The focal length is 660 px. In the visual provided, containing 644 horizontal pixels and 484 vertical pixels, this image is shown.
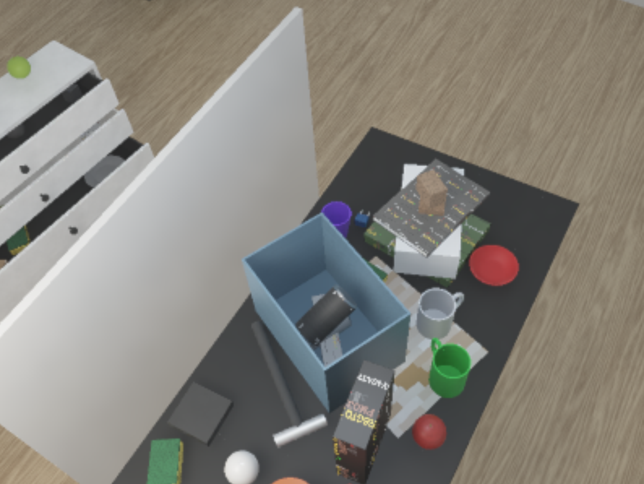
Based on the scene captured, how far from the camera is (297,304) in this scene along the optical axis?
4.990 ft

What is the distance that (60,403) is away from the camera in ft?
4.621

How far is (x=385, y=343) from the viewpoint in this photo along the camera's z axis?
127.9cm

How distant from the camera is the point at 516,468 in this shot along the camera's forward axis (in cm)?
196.7

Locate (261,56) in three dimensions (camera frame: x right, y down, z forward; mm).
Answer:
(-144, -445, 1574)

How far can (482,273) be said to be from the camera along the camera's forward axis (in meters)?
1.541

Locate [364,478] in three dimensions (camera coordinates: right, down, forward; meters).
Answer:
(0.080, 0.449, 1.244)

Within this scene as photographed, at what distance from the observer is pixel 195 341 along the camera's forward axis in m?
1.871

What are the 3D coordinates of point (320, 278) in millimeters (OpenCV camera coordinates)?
(-4, 89, 1558)

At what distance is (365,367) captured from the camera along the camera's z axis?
1.182 metres

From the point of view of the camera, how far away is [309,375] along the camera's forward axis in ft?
4.447

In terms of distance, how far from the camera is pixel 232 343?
147.6 centimetres
